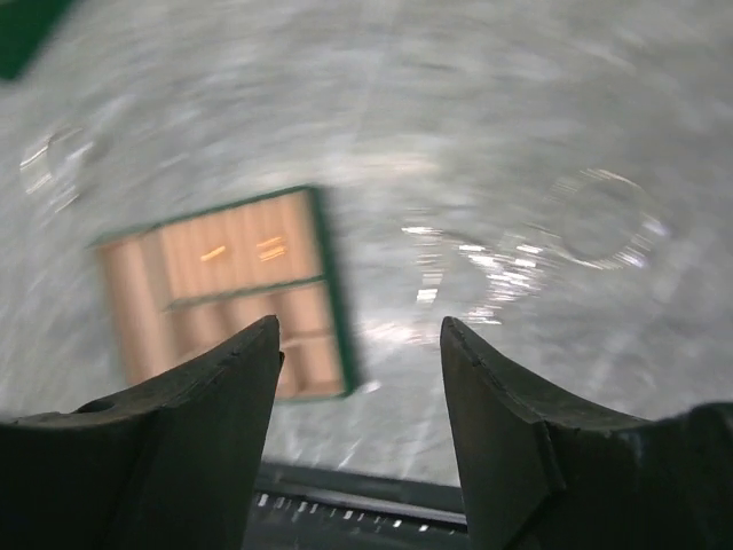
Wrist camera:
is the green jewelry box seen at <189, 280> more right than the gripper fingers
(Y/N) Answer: N
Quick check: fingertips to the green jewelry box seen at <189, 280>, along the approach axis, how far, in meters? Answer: roughly 0.140m
